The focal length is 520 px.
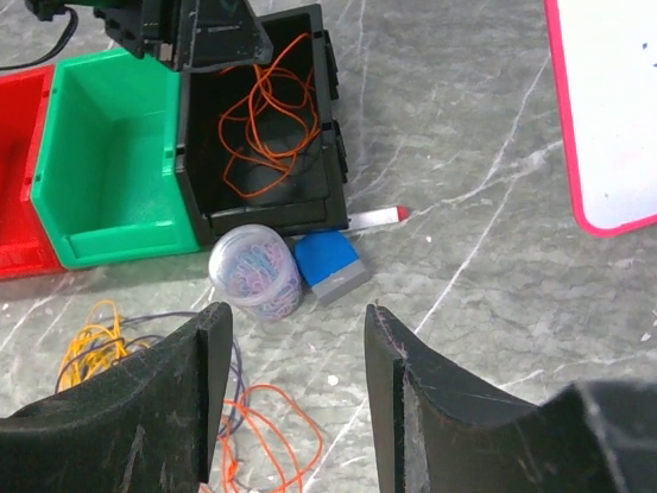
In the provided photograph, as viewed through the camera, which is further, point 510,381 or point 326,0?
point 326,0

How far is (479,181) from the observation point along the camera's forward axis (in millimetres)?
418

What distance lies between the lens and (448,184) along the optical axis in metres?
0.421

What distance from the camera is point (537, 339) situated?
0.361m

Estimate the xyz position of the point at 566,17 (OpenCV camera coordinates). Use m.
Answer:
(0.134, -0.129, 0.294)

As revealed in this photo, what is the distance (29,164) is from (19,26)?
12.43 inches

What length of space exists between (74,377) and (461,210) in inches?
13.26

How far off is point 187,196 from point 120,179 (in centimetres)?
13.7

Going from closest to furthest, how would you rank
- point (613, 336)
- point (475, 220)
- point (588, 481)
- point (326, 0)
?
point (588, 481), point (613, 336), point (475, 220), point (326, 0)

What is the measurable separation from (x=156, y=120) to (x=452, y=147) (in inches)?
11.21

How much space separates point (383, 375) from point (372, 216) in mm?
313

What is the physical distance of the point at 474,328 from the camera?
372mm

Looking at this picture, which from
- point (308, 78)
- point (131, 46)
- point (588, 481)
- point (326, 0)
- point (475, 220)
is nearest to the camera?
point (588, 481)

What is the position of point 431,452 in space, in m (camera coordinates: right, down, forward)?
(0.013, 0.025, 0.063)

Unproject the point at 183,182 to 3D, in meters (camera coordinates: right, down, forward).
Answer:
(-0.107, -0.047, 0.379)

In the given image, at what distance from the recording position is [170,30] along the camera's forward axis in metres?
0.285

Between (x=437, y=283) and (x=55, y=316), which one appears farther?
(x=55, y=316)

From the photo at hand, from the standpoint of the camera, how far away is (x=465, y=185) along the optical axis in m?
0.418

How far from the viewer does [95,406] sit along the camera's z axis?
0.239 ft

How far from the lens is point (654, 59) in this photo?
307mm

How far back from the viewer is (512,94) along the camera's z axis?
44.4 cm

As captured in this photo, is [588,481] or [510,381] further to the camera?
[510,381]

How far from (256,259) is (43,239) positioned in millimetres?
183
